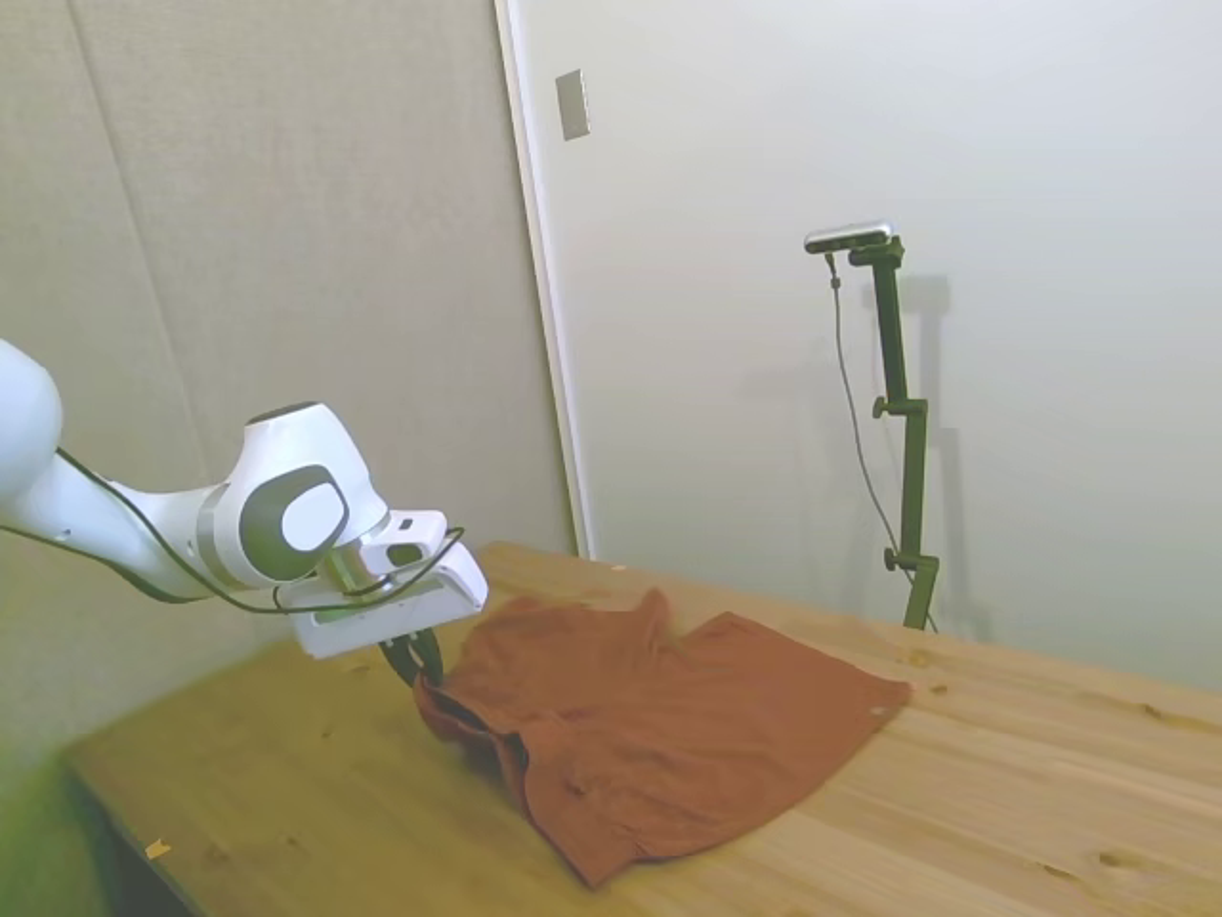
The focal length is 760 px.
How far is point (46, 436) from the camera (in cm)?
47.6
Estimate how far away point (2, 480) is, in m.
0.460
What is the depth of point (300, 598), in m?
0.759
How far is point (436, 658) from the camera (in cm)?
80.5
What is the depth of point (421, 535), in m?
0.725
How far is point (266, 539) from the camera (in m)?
0.605
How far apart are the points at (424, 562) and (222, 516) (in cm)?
18.7
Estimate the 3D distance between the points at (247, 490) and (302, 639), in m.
0.227
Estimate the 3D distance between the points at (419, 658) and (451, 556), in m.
0.130
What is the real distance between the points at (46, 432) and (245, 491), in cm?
15.6
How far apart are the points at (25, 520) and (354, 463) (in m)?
0.247
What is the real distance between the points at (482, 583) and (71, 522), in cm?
34.7
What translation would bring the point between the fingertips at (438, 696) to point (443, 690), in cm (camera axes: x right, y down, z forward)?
0.8, -0.9, -0.8
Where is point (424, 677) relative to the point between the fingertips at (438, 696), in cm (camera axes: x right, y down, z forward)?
-0.9, -2.7, -2.3
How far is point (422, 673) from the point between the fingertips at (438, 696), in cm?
4.2
